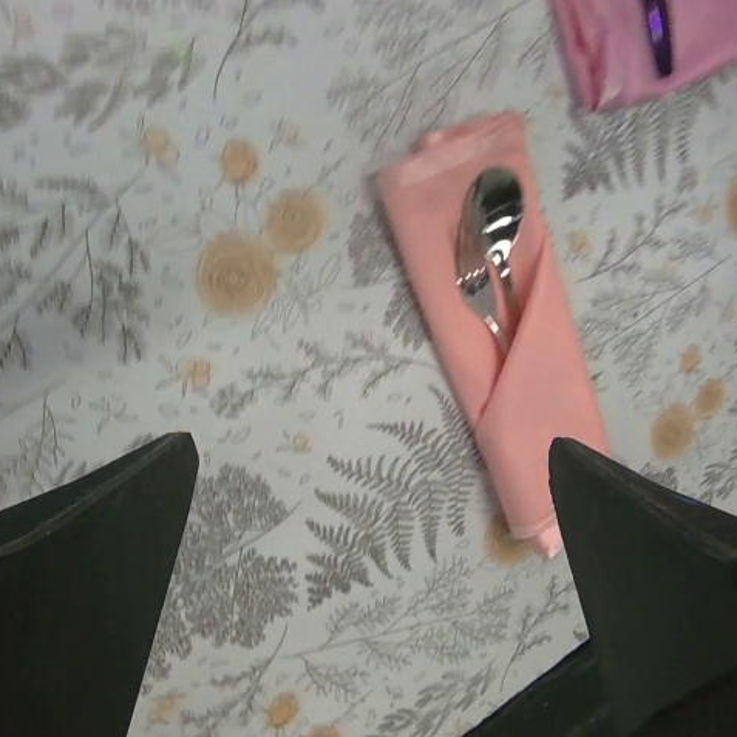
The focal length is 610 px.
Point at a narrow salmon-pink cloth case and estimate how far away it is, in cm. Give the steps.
Pixel: (527, 397)
Edge pixels: (445, 131), (555, 552)
Size in the image = √((555 − 445)² + (552 − 131)²) = 435 px
Real size ≈ 25.1 cm
Distance = focal length × real size / size in the image = 610 × 25.1 / 435 = 35.2 cm
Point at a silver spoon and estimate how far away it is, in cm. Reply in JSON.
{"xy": [496, 204], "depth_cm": 33.3}
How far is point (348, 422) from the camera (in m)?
0.338
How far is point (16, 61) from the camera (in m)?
0.254
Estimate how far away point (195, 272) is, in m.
0.295
